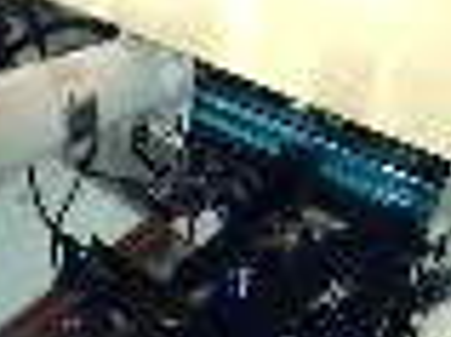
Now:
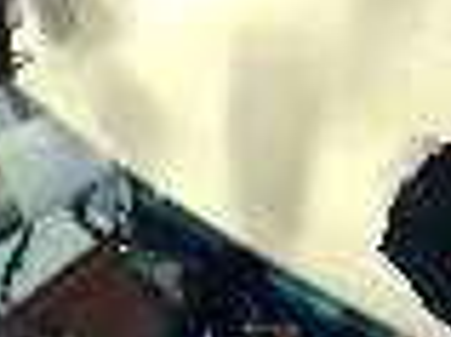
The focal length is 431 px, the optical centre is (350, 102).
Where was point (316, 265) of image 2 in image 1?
[384, 101]
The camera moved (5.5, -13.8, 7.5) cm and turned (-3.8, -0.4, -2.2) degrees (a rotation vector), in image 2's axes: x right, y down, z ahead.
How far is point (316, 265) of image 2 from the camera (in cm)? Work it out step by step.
In image 1: (384, 101)
Lens distortion: too large to triangulate
Estimated depth ~ 29.0 cm
